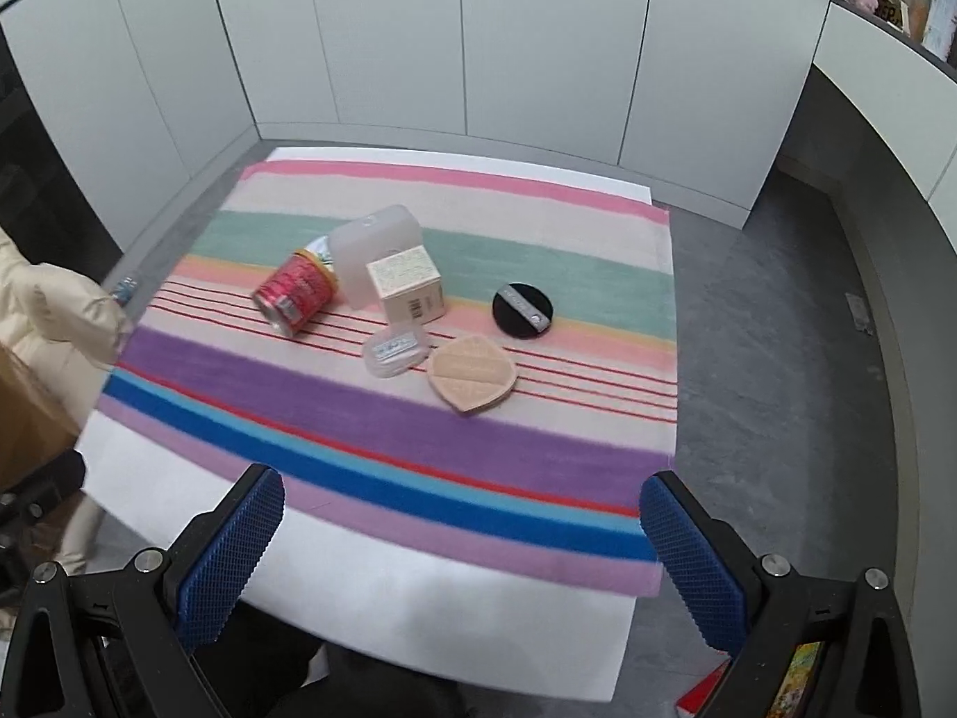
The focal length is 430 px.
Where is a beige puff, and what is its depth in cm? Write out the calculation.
Location: (471, 374)
Endpoints: (436, 393), (508, 353)
Apparent size = √((508 - 436)² + (393 - 353)²) = 82 px
Physical size ≈ 6.5 cm
Depth = focal length × physical size / apparent size = 430 × 6.5 / 82 = 34.1 cm
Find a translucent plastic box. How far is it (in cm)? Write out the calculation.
Location: (374, 251)
Endpoints: (334, 274), (421, 235)
Apparent size = √((421 - 334)² + (274 - 235)²) = 95 px
Physical size ≈ 8.2 cm
Depth = focal length × physical size / apparent size = 430 × 8.2 / 95 = 37.1 cm
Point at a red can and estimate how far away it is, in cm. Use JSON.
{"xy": [296, 292], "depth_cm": 34.4}
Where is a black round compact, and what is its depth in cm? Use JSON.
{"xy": [523, 310], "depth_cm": 36.3}
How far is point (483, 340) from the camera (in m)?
0.35
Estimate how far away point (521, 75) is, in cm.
98.5
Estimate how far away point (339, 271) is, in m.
0.35
